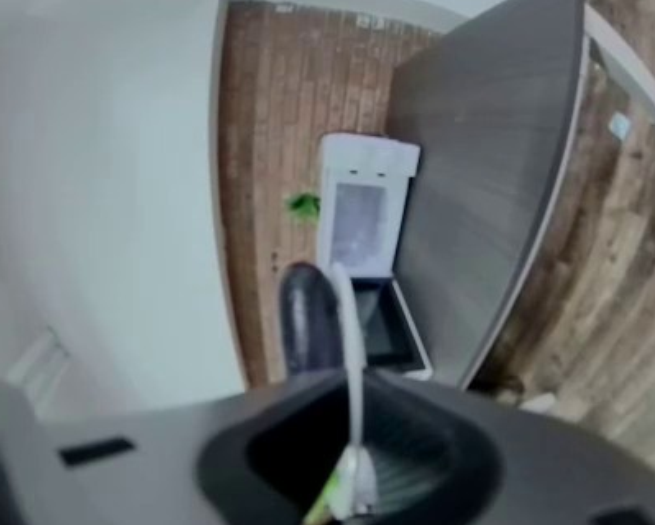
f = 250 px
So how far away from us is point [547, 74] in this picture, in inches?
about 7.9 inches
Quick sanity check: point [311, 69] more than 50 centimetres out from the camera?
yes
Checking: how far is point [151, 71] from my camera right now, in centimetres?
about 63.8 centimetres
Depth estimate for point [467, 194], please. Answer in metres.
about 0.412 metres
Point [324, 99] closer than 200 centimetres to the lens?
yes
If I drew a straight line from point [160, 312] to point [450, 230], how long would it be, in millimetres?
about 1304 millimetres
